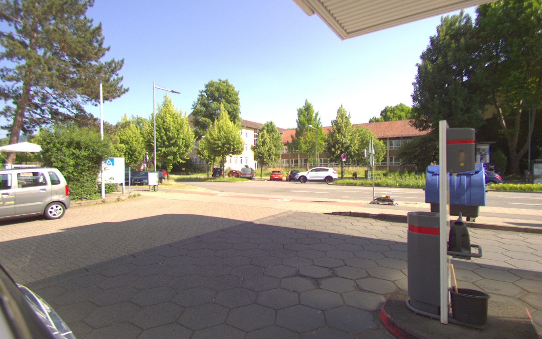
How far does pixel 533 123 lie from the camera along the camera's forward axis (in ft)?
103

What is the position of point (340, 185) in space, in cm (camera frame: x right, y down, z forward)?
(657, 149, 2527)

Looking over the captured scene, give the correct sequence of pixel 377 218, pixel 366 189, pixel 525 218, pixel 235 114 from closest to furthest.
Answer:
pixel 377 218 → pixel 525 218 → pixel 366 189 → pixel 235 114

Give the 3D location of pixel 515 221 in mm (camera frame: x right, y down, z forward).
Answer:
(6833, 1414, 7755)

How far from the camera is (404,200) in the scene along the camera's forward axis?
49.3 ft

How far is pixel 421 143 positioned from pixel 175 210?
4168 centimetres

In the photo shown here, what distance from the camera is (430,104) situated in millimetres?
32316

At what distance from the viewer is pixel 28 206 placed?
8.43m

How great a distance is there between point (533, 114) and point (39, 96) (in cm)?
4661

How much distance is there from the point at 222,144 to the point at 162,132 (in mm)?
9180

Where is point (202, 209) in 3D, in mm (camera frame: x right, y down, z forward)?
(-2290, 1416, 10019)

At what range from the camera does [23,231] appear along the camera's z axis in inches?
280

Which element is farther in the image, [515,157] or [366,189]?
[515,157]

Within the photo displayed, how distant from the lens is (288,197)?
16.3 meters

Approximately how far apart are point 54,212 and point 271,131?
192ft

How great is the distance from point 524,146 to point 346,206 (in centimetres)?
3423

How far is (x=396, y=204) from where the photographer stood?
1212cm

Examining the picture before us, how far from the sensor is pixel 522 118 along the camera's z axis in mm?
35812

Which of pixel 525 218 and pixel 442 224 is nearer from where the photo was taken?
pixel 442 224

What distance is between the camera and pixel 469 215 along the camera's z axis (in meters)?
7.06

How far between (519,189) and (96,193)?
25144mm

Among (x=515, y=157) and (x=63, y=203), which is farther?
(x=515, y=157)

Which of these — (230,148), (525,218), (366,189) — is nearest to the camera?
(525,218)
